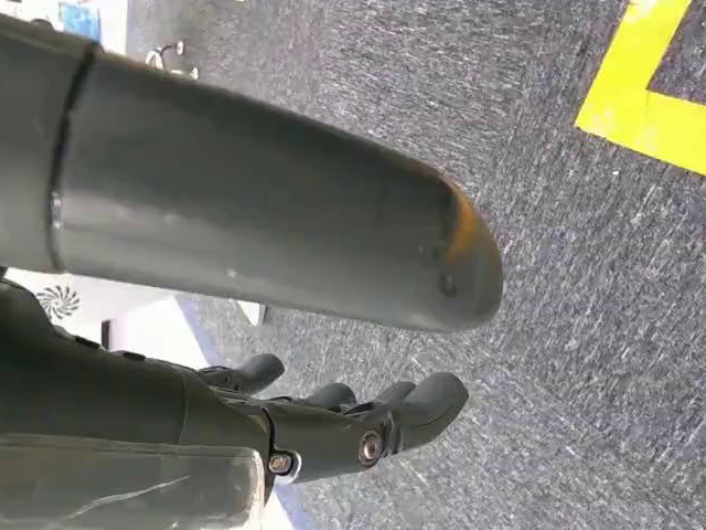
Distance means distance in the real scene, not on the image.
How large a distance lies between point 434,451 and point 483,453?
11.0cm

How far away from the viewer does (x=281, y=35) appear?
104.8cm

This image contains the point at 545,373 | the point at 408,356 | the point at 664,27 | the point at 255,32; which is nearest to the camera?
the point at 664,27

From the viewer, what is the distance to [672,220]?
1.694 ft

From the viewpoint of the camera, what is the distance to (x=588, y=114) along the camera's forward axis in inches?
22.57

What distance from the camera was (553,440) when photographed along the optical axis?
2.128 ft

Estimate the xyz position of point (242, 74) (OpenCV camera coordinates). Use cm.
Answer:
(-28.4, -48.6, 120.8)

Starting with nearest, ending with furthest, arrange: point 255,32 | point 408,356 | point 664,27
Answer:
point 664,27, point 408,356, point 255,32

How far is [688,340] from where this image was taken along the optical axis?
514 mm

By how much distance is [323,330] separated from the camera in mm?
1046

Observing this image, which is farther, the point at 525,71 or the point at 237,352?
the point at 237,352

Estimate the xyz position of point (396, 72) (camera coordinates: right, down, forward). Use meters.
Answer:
(0.072, -0.321, 0.801)

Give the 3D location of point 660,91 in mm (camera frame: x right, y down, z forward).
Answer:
(324, -184, 516)

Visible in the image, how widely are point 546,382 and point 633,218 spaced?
0.240 metres

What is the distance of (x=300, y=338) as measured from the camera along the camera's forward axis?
1.124 m

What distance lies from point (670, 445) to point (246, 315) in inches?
40.57

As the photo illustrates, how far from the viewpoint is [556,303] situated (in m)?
0.628

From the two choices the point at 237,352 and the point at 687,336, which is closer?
the point at 687,336

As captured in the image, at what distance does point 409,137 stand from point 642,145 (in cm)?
35.2

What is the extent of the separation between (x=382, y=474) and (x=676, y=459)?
546 mm

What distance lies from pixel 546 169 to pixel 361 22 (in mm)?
451

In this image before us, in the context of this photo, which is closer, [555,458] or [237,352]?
[555,458]

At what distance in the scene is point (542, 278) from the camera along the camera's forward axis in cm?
63.9
